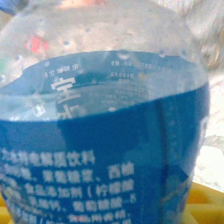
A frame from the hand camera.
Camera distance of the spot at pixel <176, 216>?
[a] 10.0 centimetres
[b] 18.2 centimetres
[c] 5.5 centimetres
[c] 5.5 centimetres
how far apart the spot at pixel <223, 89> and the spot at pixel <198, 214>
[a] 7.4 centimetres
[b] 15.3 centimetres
[b] 15.3 centimetres
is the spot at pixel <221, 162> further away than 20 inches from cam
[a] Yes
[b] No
[b] No
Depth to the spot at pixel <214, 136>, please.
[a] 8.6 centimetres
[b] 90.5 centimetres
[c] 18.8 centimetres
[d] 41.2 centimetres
[c] 18.8 centimetres
